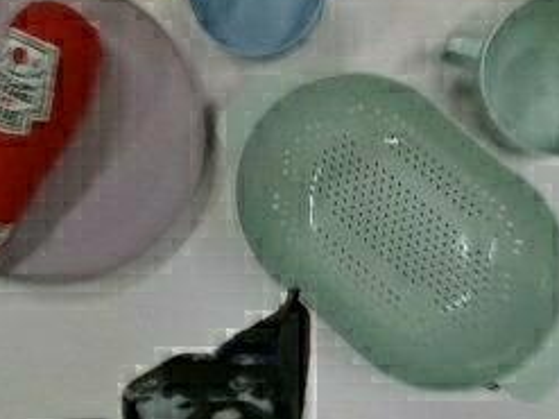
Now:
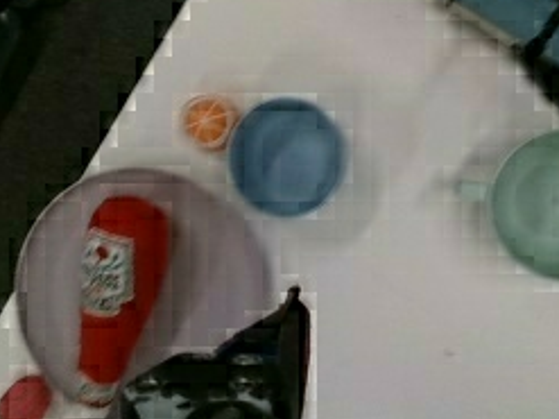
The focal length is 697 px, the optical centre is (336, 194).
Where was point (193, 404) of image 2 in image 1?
on the gripper
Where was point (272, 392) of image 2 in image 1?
on the gripper
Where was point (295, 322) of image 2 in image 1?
on the gripper
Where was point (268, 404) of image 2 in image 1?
on the gripper
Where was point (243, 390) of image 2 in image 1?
on the gripper
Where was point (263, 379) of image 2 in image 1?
on the gripper
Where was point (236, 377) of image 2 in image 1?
on the gripper
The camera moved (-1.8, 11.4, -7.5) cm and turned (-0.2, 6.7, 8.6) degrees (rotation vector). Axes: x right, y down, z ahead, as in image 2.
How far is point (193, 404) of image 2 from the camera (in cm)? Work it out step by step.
Match in image 1: it moves with the camera, so can't triangulate
Depth by eye ≈ 10.5 cm
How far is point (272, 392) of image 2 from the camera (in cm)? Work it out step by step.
Match in image 1: it moves with the camera, so can't triangulate
Depth by eye ≈ 11.2 cm
